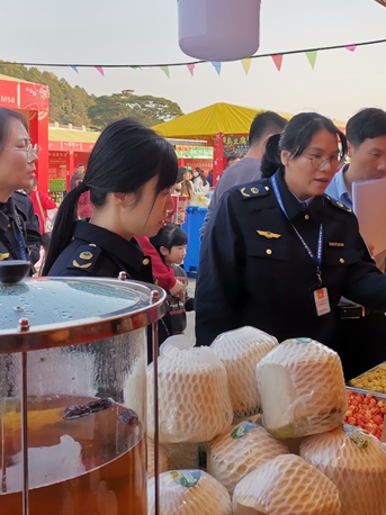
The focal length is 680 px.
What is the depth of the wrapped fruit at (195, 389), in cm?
100.0
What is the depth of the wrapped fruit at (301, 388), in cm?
97.0
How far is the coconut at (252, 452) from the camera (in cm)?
102.0
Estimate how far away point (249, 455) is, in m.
0.959
